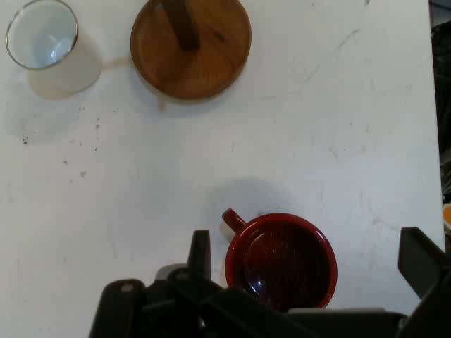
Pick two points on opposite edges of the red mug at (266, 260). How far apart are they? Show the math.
Actual span ≈ 9.9 cm
Edges: (225, 257), (336, 266)
Span in the image = sqrt((336 - 225)^2 + (266 - 257)^2) = 111 px
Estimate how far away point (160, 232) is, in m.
0.496
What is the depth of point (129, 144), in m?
0.525
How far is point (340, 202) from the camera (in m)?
0.473
